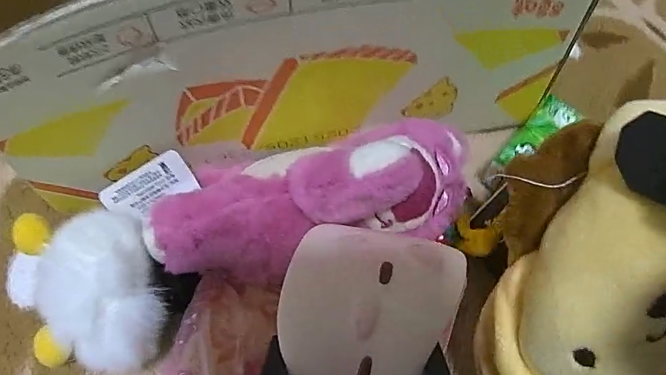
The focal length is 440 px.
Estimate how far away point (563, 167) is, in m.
0.106
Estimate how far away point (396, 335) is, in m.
0.108
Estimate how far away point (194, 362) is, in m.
0.137
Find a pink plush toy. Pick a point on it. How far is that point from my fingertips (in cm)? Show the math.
Where the fingertips would meet: pixel (354, 350), depth ≈ 13.1 cm
Pink plush toy: pixel (398, 179), depth ≈ 13.1 cm
Forward = object depth - fingertip depth = 13.1 - 13.1 = 0.0 cm
Right of the fingertips ≈ 1.3 cm
Down from the fingertips ≈ -5.1 cm
Total distance = √(forward² + right² + down²) = √(0.0² + 1.3² + (-5.1)²) = 5.3 cm
